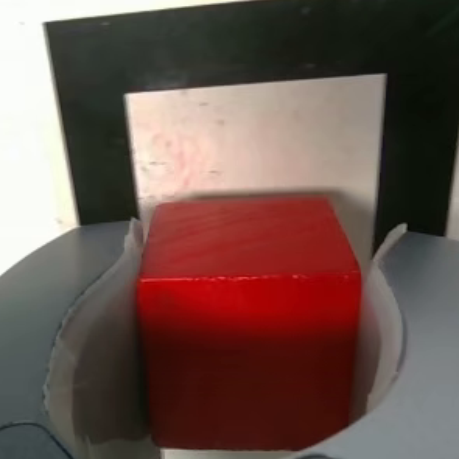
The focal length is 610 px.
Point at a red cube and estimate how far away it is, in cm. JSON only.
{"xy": [248, 296], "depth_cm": 11.2}
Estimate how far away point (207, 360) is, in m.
0.12
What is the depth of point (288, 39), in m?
0.14
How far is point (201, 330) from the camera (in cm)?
11.6
